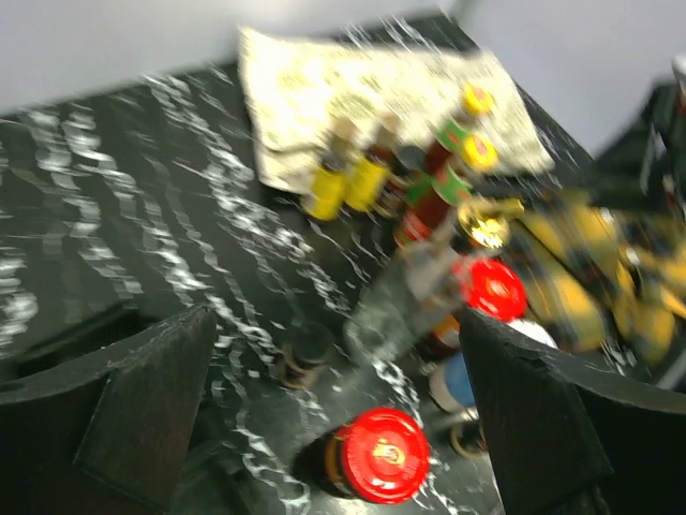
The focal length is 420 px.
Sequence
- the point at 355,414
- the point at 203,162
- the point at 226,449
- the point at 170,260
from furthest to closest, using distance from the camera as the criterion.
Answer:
the point at 203,162, the point at 170,260, the point at 355,414, the point at 226,449

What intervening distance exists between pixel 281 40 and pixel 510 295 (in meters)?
0.504

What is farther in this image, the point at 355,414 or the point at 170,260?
the point at 170,260

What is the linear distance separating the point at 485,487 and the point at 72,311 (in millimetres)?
470

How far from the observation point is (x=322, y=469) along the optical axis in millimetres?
412

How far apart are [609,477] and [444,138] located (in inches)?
17.75

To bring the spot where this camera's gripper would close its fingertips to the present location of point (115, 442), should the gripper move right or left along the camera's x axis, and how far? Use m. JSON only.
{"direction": "left", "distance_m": 0.044}

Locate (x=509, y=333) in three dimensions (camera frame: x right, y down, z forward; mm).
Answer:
(45, 20, 114)

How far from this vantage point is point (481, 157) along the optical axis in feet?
1.305

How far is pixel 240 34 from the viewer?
2.066 feet

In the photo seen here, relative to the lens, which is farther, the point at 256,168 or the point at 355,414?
the point at 256,168

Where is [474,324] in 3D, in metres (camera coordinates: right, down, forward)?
(0.042, 0.020, 0.134)

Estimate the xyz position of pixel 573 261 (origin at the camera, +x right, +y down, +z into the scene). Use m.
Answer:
(0.309, 0.000, 0.558)

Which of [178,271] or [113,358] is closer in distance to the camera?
[113,358]

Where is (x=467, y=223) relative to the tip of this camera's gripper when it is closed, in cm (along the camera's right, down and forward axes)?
(7.8, -4.3, 11.0)

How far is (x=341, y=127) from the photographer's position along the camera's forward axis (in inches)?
16.72

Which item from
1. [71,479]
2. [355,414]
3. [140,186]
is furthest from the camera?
[140,186]

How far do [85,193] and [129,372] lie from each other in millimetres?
492

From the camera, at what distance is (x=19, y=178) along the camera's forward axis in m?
0.480

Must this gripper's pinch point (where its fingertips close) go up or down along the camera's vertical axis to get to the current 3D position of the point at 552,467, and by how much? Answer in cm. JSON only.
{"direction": "down", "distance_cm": 2.3}

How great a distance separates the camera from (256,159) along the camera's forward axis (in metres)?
0.571

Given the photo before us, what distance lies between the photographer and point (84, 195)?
0.488 metres

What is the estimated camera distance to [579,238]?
22.97 inches

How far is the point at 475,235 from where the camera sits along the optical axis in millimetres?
259

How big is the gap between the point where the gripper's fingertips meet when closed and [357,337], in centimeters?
30.5

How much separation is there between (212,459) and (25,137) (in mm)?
446

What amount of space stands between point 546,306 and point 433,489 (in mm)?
265
